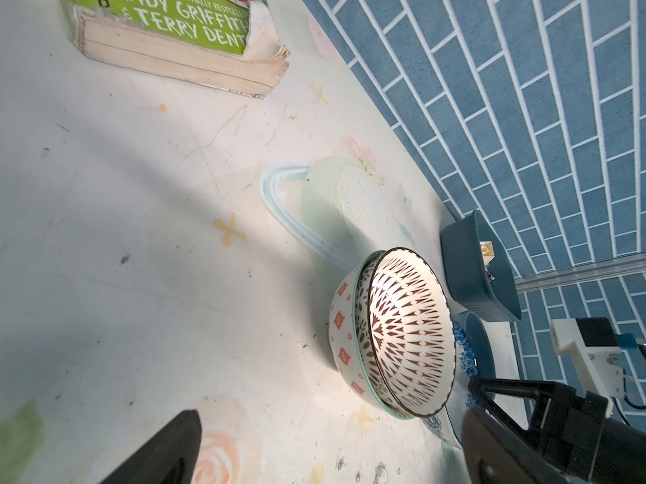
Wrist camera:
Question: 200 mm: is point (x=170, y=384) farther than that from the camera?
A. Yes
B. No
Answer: B

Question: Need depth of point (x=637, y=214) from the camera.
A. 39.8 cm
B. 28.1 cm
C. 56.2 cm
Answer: C

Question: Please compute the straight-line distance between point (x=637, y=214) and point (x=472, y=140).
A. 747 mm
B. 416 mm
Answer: B

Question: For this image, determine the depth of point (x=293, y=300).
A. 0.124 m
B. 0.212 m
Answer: B

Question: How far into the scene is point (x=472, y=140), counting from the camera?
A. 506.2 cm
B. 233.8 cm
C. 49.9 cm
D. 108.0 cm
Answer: C

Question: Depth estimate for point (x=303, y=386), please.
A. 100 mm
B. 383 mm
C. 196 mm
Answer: C

